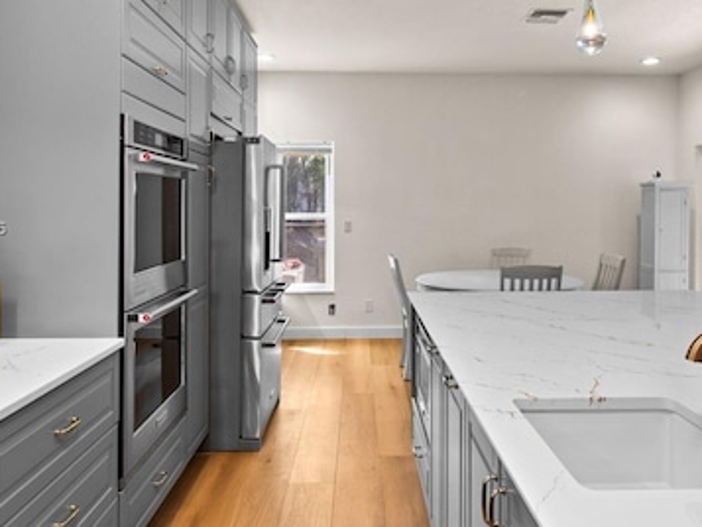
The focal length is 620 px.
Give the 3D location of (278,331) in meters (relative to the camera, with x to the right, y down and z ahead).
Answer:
(-0.42, 0.39, 3.74)

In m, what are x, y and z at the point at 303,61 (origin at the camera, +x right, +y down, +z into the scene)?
(-0.43, -1.85, 5.63)

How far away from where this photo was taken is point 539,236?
622 cm

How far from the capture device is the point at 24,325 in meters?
2.11

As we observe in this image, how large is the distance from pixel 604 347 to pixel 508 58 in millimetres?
4205

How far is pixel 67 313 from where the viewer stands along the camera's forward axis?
6.89 feet

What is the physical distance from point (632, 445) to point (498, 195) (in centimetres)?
504

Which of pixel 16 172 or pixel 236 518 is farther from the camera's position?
pixel 236 518

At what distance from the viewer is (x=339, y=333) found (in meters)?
6.28

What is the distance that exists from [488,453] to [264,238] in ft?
8.11

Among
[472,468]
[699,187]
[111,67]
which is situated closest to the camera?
[472,468]

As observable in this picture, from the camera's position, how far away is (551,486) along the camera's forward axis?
926 mm

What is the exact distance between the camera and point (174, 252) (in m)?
2.70

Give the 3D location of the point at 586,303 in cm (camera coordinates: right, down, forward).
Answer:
(100, 17, 258)

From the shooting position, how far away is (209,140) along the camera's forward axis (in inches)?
129

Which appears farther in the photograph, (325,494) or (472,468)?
(325,494)

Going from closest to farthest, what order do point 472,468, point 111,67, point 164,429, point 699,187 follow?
point 472,468 < point 111,67 < point 164,429 < point 699,187

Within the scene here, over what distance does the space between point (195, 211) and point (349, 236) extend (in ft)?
10.7

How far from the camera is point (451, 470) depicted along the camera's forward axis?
1790 mm

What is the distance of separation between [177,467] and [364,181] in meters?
3.89

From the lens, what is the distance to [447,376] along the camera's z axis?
1.83m

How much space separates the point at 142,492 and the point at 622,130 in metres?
5.63

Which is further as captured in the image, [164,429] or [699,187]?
[699,187]
